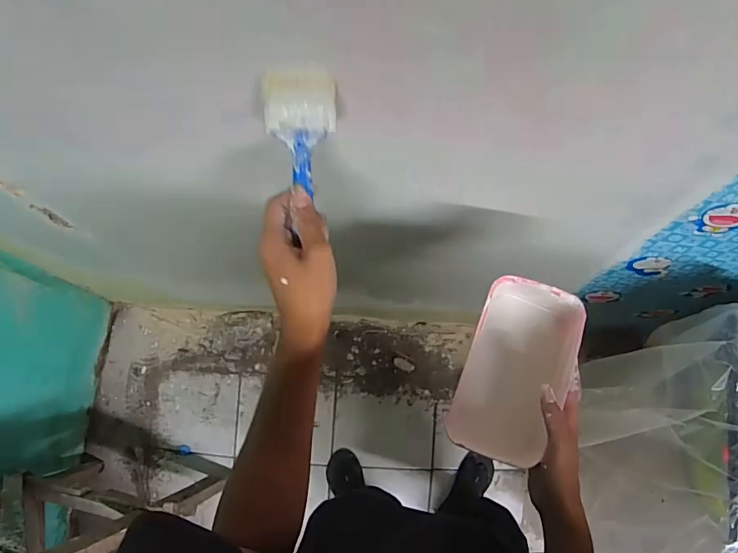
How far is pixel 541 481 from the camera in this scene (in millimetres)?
465

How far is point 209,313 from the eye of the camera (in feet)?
5.180

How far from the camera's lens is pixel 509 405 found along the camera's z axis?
523mm

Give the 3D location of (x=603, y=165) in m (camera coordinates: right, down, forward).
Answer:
(0.278, -0.132, 0.541)

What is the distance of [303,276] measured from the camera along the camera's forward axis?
0.435 meters

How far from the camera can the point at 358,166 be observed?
1.967 feet

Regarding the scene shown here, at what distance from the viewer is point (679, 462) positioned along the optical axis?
65.2 cm

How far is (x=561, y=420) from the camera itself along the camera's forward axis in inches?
18.05

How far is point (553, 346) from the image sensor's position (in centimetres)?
56.1

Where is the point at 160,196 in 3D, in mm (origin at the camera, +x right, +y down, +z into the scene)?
(-304, -122, 695)

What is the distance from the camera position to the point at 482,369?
52.7cm

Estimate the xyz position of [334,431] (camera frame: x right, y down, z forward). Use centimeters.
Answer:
(-9.9, 47.0, 148.0)
